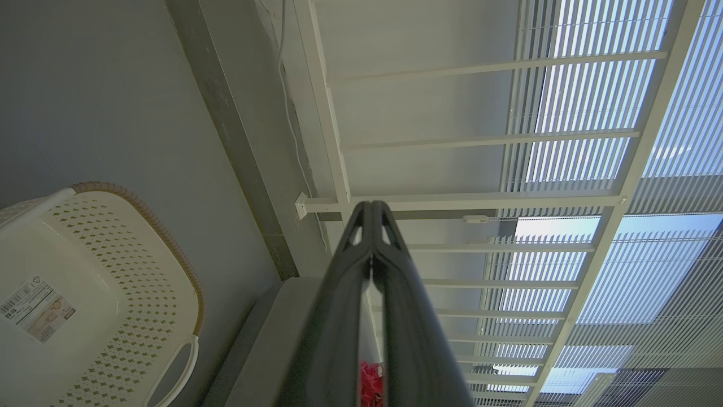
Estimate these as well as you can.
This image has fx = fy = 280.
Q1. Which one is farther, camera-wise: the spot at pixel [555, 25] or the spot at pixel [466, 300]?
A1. the spot at pixel [466, 300]

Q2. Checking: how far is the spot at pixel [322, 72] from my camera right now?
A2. 703 millimetres

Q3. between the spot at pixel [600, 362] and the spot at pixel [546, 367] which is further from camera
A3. the spot at pixel [600, 362]

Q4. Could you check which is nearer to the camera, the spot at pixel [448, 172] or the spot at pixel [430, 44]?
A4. the spot at pixel [430, 44]

